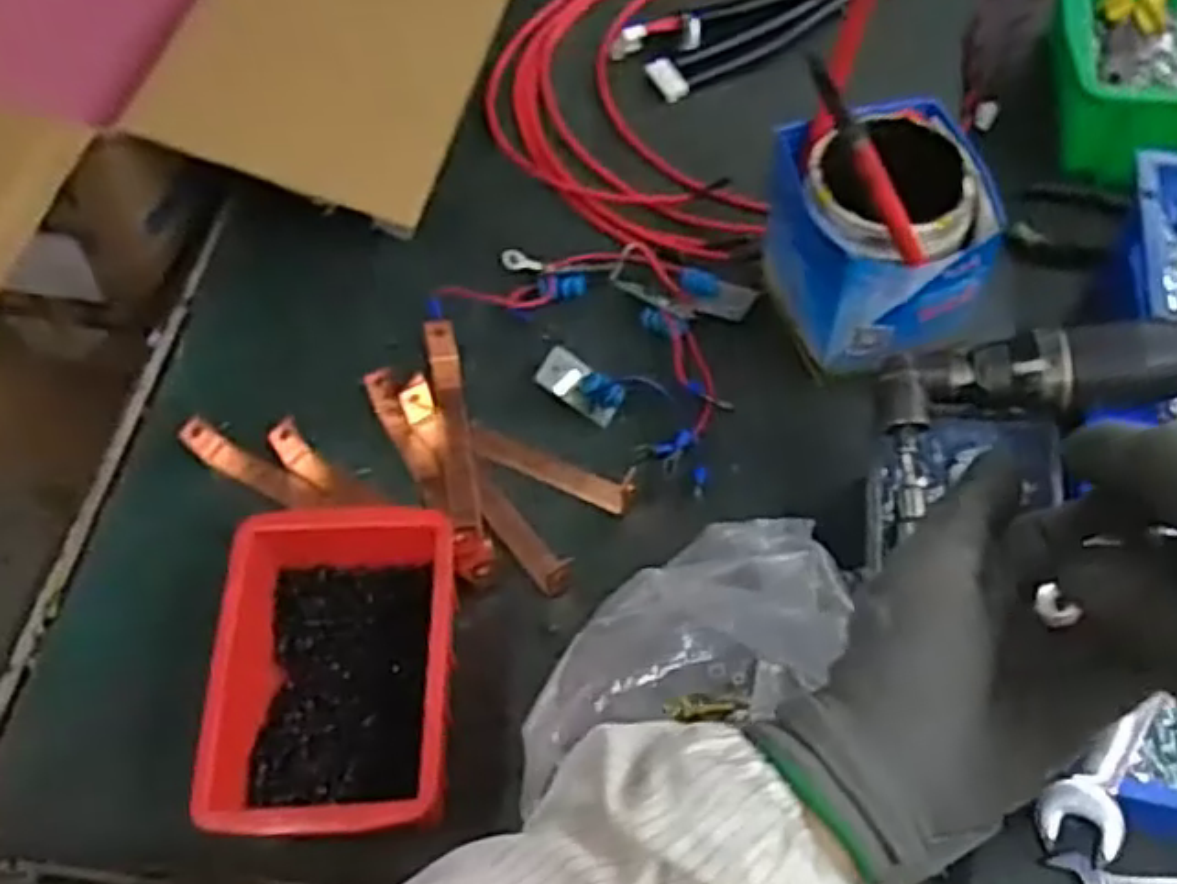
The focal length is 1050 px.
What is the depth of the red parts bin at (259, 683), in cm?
47.5
